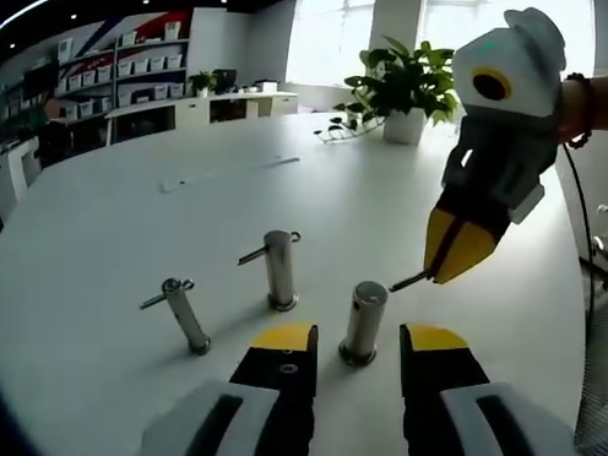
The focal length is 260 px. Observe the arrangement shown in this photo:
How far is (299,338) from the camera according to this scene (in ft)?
0.306

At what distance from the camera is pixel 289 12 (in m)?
3.466

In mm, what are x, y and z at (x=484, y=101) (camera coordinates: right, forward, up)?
(114, 123, 83)

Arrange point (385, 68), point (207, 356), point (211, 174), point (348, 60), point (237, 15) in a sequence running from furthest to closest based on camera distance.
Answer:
1. point (237, 15)
2. point (348, 60)
3. point (385, 68)
4. point (211, 174)
5. point (207, 356)

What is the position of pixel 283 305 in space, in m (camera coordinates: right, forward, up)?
(-0.018, 0.204, -0.063)

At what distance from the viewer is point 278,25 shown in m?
3.764

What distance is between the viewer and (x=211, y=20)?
3768 mm

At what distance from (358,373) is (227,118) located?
389.4 centimetres

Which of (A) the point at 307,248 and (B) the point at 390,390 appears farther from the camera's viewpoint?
(A) the point at 307,248

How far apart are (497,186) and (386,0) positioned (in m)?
3.267

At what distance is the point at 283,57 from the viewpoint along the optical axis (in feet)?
12.753

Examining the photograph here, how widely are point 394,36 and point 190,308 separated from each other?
3093mm

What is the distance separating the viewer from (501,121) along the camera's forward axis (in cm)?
12.9

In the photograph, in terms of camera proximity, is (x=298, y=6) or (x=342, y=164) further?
(x=298, y=6)

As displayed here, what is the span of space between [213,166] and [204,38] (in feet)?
17.471

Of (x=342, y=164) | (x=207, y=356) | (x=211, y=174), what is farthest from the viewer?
(x=342, y=164)

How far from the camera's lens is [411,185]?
1.485 ft

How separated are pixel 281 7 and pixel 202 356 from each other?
5.422 metres

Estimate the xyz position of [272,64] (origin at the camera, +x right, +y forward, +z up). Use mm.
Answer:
(-723, 4185, 3039)

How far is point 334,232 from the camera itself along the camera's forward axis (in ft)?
1.010

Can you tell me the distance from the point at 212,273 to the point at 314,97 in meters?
3.917

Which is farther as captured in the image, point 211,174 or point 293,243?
point 211,174

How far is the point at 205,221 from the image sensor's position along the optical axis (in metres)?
0.319
